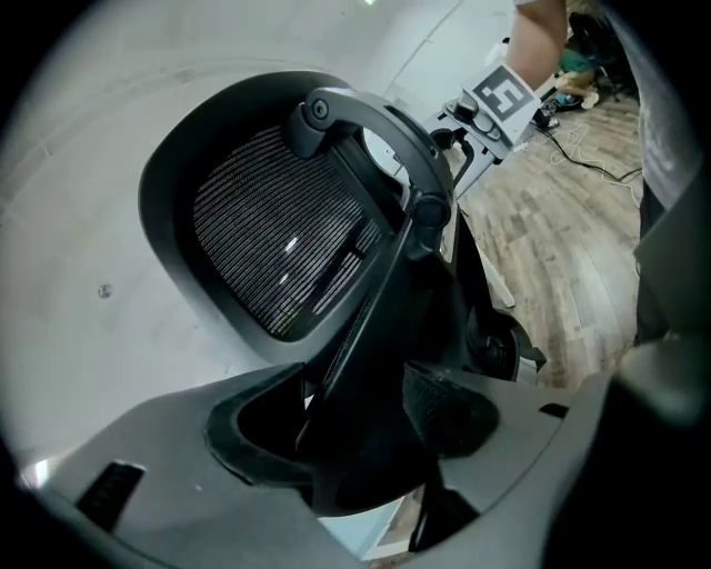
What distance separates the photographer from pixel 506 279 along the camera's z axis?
1.357m

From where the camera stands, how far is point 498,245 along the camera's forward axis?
1.657 m

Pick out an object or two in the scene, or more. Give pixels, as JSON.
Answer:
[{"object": "chair", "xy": [278, 233]}]

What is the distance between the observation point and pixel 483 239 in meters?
1.940
